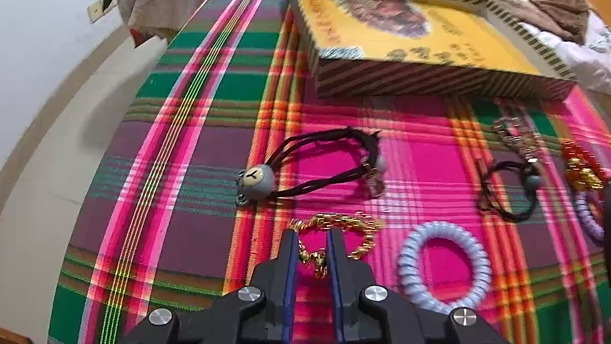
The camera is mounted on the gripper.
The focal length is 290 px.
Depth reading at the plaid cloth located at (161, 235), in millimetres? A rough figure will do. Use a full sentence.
The camera is separated from the plaid cloth located at (161, 235) by 136 mm.
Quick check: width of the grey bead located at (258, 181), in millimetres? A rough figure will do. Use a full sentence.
Edge to edge, the grey bead located at (258, 181) spans 20 mm.
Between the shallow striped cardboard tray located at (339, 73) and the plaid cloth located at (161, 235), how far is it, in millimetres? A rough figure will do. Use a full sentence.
In the real scene, the plaid cloth located at (161, 235) and the shallow striped cardboard tray located at (339, 73) are separated by 153 mm, point to point.
